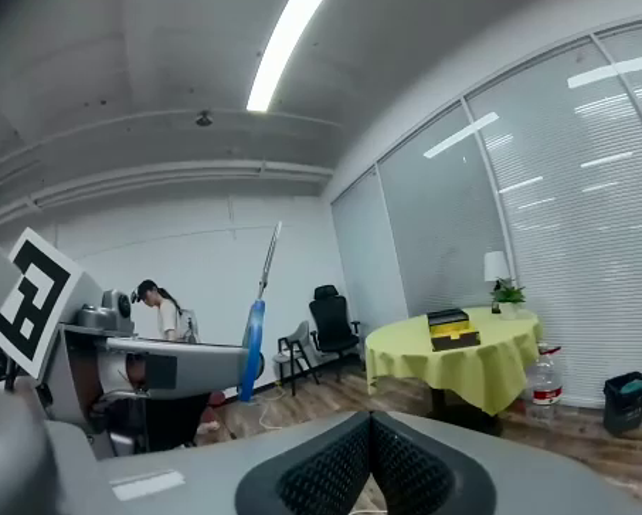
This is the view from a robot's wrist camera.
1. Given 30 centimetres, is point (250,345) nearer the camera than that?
Yes.
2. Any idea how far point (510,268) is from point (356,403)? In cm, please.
170.6 centimetres.
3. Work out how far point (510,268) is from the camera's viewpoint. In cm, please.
107.9 centimetres.
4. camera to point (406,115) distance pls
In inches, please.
72.5 inches.
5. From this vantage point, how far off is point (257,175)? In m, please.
2.709 metres.
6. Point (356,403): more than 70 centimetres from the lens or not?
Yes.
